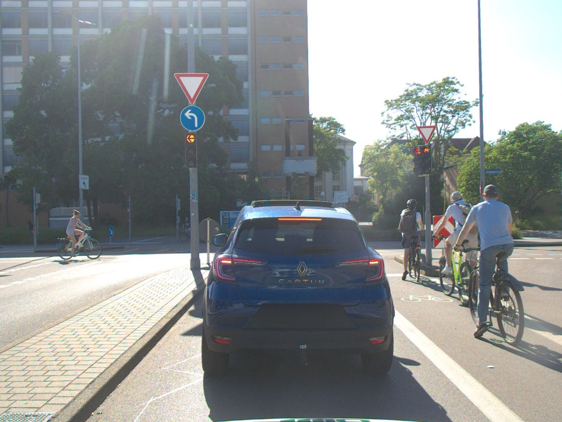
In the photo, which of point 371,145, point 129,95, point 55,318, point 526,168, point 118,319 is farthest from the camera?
point 371,145

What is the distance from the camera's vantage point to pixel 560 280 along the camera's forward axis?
12.1m

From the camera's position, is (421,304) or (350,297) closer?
(350,297)

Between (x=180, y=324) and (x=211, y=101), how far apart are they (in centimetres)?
4803

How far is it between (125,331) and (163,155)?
158ft

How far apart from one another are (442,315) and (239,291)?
14.6 feet

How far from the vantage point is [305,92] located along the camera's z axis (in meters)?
79.7

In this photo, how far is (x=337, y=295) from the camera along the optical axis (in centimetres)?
483

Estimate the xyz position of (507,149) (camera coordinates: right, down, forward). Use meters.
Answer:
(17.47, -4.54, 43.33)

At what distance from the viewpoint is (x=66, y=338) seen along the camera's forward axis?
20.7ft

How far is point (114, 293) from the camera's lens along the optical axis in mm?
10581

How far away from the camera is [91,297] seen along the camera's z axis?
400 inches

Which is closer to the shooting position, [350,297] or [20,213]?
[350,297]

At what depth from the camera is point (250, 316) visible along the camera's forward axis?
4.82 metres

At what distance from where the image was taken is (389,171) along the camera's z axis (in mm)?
75797

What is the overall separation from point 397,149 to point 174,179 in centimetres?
3810

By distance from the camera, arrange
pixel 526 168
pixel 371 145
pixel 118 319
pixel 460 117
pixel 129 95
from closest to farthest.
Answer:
pixel 118 319, pixel 526 168, pixel 129 95, pixel 460 117, pixel 371 145

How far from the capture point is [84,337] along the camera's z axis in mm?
6351

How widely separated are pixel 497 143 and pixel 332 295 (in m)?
43.3

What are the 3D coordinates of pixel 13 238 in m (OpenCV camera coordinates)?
(-22.07, 2.16, 47.40)

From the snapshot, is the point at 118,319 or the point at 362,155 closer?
the point at 118,319

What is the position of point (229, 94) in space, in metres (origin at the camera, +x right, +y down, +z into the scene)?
(-5.05, -10.87, 55.51)

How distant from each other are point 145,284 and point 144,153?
137ft
